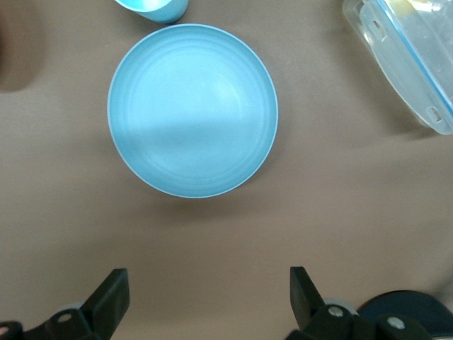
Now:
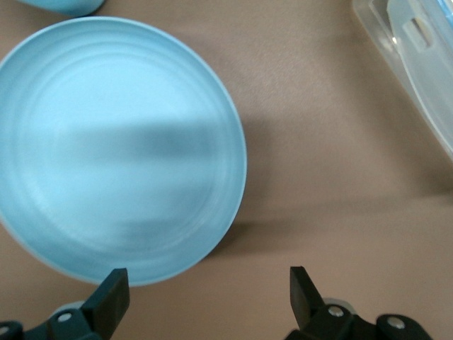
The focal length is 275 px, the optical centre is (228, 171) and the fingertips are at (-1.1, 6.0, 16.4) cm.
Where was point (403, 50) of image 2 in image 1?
[370, 39]
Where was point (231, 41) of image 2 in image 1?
[265, 35]
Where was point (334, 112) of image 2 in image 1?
[332, 80]
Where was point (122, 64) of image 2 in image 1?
[195, 53]
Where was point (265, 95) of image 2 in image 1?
[287, 70]
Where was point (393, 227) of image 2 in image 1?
[373, 156]
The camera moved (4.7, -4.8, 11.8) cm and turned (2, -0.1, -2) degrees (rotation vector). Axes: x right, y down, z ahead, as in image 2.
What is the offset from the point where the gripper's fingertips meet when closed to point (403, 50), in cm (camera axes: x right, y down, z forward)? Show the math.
Match in image 1: (370, 39)
Lens distortion: small
Corrected for the turn = (370, 39) rotated by (-2, 0.1, 2) degrees = (373, 55)
Parallax in x = 373 − 403 = -30 px
Pixels from centre = 373 − 228 = 145 px
Depth = (focal length × move right − pixels from centre × move ahead) ÷ parallax = (275 × 4.7 − 145 × 11.8) ÷ (-30) = (1292.5 − 1711) ÷ (-30) = -418.5 ÷ (-30) = 13.9 cm
Right of the camera ≈ 9.0 cm
Down from the camera ≈ -6.2 cm
From the fingertips = (right, down, depth) − fingertips = (9.0, -6.2, 13.9) − (-1.1, 6.0, 16.4) = (10.1, -12.2, -2.5) cm
Is that point where the fingertips would close? no
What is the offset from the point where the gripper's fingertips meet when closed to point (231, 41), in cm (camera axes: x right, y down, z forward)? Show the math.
Match in image 1: (265, 35)
Lens distortion: small
Corrected for the turn = (265, 35) rotated by (-2, 0.1, 2) degrees = (269, 48)
Parallax in x = 269 − 231 = 38 px
Pixels from centre = 269 − 228 = 41 px
Depth = (focal length × move right − pixels from centre × move ahead) ÷ parallax = (275 × 4.7 − 41 × 11.8) ÷ 38 = (1292.5 − 483.8) ÷ 38 = 808.7 ÷ 38 = 21.3 cm
Right of the camera = (x − centre x) × depth ÷ focal length = (231 − 228) × 21.3 ÷ 275 = 0.2 cm
Down from the camera = (y − centre y) × depth ÷ focal length = (41 − 171) × 21.3 ÷ 275 = -10.1 cm
From the fingertips = (right, down, depth) − fingertips = (0.2, -10.1, 21.3) − (-1.1, 6.0, 16.4) = (1.3, -16.1, 4.9) cm
Is that point where the fingertips would close? no
